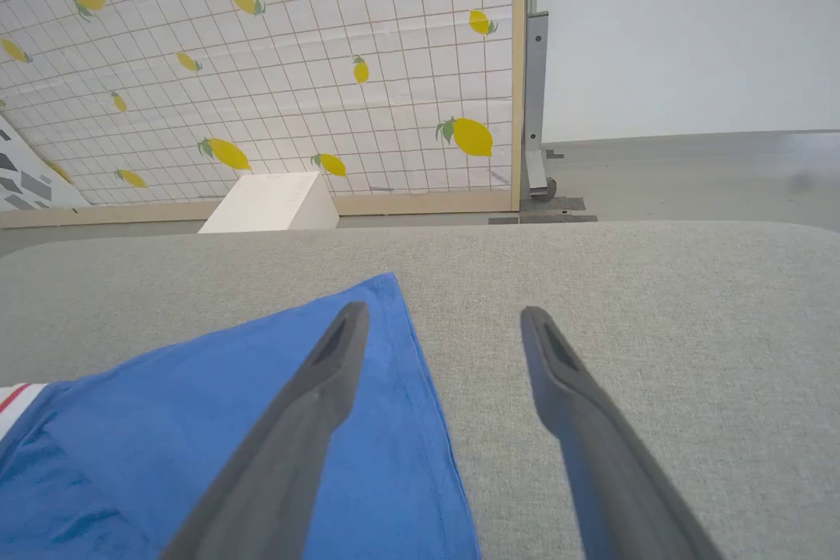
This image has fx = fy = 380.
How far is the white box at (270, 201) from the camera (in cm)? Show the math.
Physical size: about 26.2 cm
Edge pixels: (219, 203), (331, 199)
Size in pixels = sqrt((331 - 219)^2 + (203 - 199)^2) = 112 px
Depth = focal length * physical size / size in pixels = 380 * 26.2 / 112 = 88.9 cm
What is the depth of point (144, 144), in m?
0.940
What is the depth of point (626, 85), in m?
0.860
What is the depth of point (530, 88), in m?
0.866
